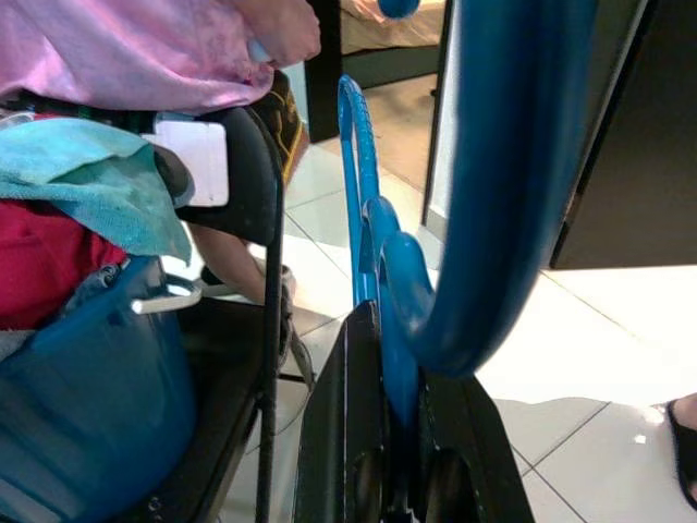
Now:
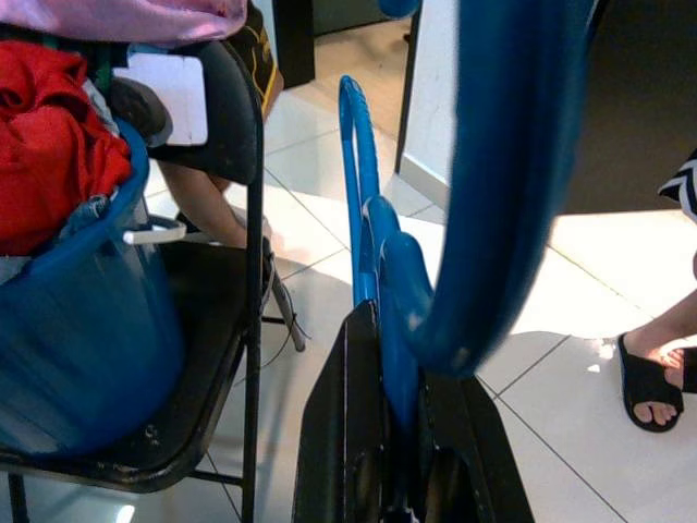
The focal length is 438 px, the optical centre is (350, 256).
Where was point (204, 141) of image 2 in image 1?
[224, 202]
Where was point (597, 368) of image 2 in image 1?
[643, 440]
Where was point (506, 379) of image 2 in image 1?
[541, 451]
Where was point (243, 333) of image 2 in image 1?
[258, 396]
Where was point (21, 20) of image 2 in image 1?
[58, 93]
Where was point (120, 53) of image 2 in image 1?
[147, 121]
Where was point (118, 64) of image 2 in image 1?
[145, 131]
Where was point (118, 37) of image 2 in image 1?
[145, 106]
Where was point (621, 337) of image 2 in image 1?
[670, 405]
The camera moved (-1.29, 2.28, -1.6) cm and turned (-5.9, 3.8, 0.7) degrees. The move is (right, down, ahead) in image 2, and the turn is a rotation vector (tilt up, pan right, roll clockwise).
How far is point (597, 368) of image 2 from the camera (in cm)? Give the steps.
Same point in image 1: (643, 440)
Lens distortion: small
Corrected for the turn = (643, 440) rotated by (5.9, -3.8, -0.7) degrees = (595, 380)
Disparity in y = 380 - 368 = 12 px
Pixels from centre = 380 - 256 = 124 px
Depth = (focal length * move down - pixels from centre * move ahead) / disparity = (438 * 2.28 - 124 * (-1.6)) / 12 = (998.64 - (-198.4)) / 12 = 1197.04 / 12 = 99.8 cm
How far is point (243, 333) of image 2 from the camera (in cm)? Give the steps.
Same point in image 1: (258, 396)
Lens distortion: small
Corrected for the turn = (258, 396) rotated by (5.9, -3.8, -0.7) degrees = (232, 351)
Disparity in y = 351 - 333 = 18 px
Pixels from centre = 351 - 256 = 95 px
Depth = (focal length * move down - pixels from centre * move ahead) / disparity = (438 * 2.28 - 95 * (-1.6)) / 18 = (998.64 - (-152)) / 18 = 1150.64 / 18 = 63.9 cm
